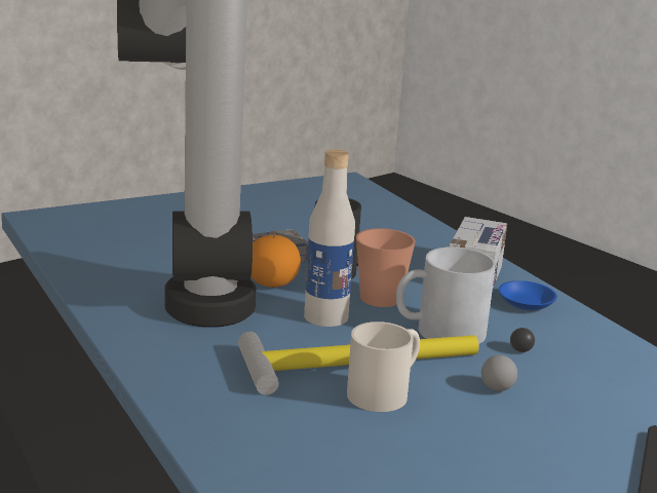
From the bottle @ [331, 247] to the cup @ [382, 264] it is 0.11 m.
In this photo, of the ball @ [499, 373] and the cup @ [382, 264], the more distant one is the cup.
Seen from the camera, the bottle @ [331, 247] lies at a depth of 1.31 m.
